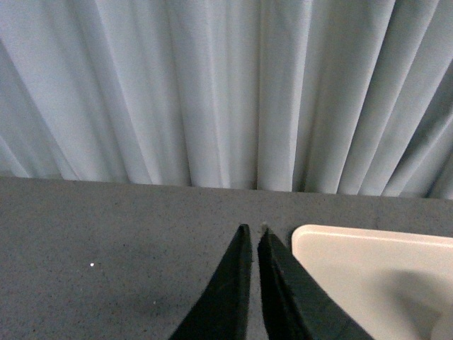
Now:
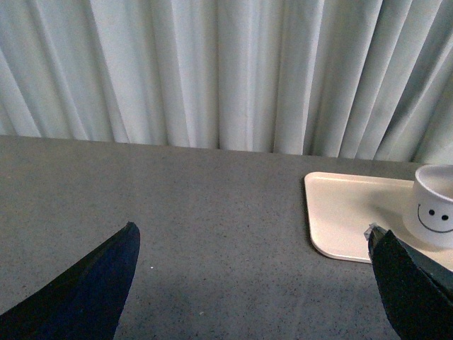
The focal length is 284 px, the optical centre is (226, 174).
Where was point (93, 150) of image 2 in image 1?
[33, 192]
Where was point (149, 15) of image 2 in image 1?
[79, 24]
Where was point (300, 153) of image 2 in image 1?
[289, 190]
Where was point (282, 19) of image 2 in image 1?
[257, 25]
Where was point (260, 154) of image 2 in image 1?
[239, 193]
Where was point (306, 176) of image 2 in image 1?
[294, 232]
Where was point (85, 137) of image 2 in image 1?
[27, 175]
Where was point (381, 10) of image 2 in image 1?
[394, 11]
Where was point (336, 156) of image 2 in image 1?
[335, 193]
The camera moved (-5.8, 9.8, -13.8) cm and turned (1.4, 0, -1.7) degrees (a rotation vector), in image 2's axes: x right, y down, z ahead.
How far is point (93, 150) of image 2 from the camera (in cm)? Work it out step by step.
Match in image 1: (33, 192)
Lens distortion: small
With the camera's turn undone = (33, 192) rotated by (-1.4, 0, 1.7) degrees = (32, 193)
Disparity in x = 32 − 93 = -61 px
Pixels from centre = 32 − 226 = -194 px
Depth = (focal length × move right − pixels from centre × move ahead) ÷ disparity = (284 × (-5.8) − (-194) × (-13.8)) ÷ (-61) = (-1647.2 − 2677.2) ÷ (-61) = -4324.4 ÷ (-61) = 70.9 cm
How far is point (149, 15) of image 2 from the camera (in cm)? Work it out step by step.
Match in image 1: (79, 24)
Lens distortion: small
With the camera's turn undone = (79, 24) rotated by (-1.4, 0, 1.7) degrees = (85, 29)
Disparity in x = 85 − 149 = -64 px
Pixels from centre = 85 − 226 = -141 px
Depth = (focal length × move right − pixels from centre × move ahead) ÷ disparity = (284 × (-5.8) − (-141) × (-13.8)) ÷ (-64) = (-1647.2 − 1945.8) ÷ (-64) = -3593 ÷ (-64) = 56.1 cm
